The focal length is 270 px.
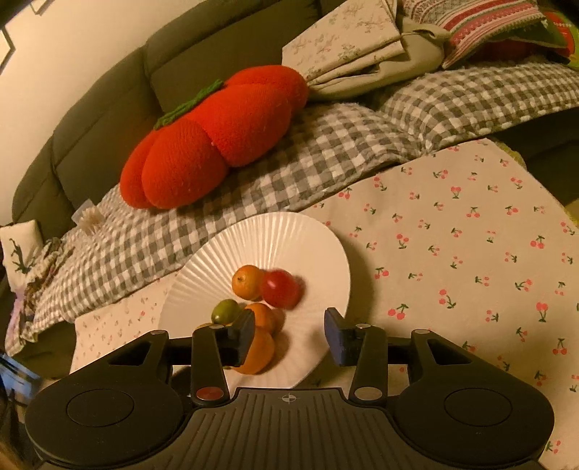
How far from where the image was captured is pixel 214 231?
353 mm

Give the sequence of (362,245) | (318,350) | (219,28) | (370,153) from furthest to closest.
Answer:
(219,28)
(370,153)
(362,245)
(318,350)

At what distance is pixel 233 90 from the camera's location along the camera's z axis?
1.040 feet

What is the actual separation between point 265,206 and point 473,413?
12.51 inches

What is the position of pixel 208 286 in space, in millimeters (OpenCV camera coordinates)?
(-94, 42, 298)

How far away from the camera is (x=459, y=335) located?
16.9 centimetres

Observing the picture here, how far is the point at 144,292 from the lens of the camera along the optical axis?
1.266 ft

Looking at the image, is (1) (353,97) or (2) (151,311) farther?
(1) (353,97)

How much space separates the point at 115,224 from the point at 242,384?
44.2cm

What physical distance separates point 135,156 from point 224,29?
1.782 feet

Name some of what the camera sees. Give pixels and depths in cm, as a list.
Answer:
- plate (290, 235): 27.8 cm
- red fruit (280, 288): 23.8 cm
- green fruit (225, 311): 25.4 cm

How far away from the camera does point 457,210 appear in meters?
0.235

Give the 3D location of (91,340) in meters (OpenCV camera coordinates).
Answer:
(-0.374, 0.171, 0.386)

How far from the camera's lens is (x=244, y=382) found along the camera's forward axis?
20.0 cm

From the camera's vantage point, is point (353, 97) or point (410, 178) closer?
point (410, 178)

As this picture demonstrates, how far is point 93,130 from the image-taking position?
710mm

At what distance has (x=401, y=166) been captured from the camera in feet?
0.928

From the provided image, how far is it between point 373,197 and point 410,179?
5.0 cm
